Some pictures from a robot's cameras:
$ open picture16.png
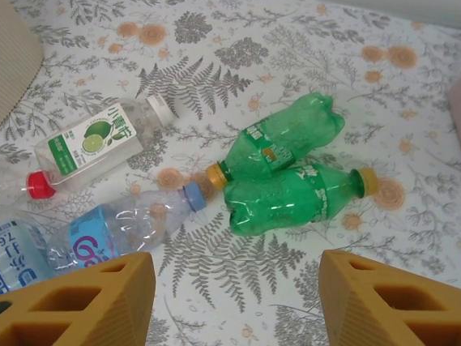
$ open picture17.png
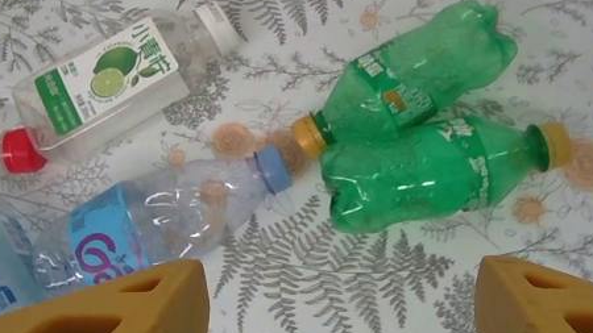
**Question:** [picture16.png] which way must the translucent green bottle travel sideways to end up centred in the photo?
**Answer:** Left

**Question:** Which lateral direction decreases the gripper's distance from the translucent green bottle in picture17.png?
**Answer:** Right

